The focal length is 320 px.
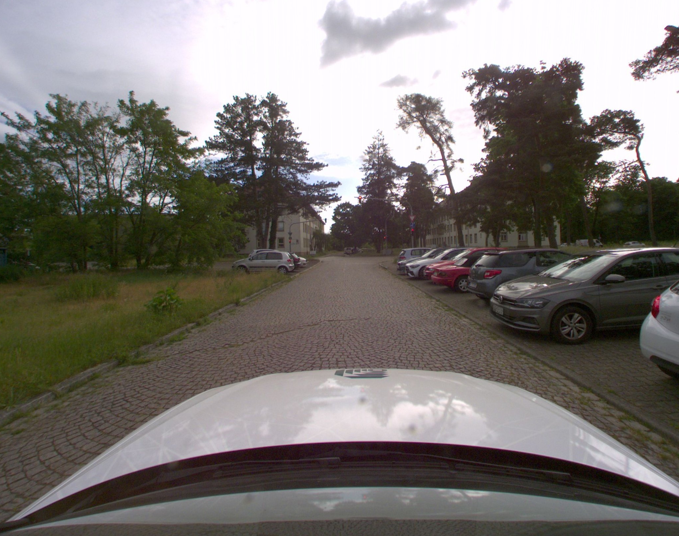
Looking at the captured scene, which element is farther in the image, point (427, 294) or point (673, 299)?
point (427, 294)

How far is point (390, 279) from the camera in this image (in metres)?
15.6

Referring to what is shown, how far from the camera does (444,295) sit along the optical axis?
32.9 feet

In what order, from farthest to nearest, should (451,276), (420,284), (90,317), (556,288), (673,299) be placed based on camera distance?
(420,284) > (451,276) > (90,317) > (556,288) > (673,299)

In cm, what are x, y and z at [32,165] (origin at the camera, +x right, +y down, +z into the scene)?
(-1479, -495, 1610)

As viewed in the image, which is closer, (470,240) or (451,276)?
(451,276)

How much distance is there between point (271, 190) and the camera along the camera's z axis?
36.3 m

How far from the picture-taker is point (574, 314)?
4.92 metres

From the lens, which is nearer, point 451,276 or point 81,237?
point 451,276

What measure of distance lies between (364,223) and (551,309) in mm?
60429

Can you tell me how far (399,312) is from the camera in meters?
7.57

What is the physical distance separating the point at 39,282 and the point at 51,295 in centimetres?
491

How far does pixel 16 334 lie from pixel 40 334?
2.63 ft

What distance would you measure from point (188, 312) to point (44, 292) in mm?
9115

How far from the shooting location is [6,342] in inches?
216

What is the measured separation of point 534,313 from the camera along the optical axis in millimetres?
5027

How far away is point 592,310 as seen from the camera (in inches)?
193

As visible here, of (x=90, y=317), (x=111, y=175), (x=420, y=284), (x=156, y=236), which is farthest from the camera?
(x=111, y=175)

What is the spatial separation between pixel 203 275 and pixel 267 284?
575 centimetres

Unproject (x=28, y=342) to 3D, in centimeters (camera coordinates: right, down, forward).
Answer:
(-477, 112, 529)

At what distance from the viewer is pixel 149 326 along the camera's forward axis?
620 centimetres

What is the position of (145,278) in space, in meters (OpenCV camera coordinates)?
(-9.27, 0.44, 15.98)

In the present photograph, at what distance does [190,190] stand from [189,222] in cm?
245
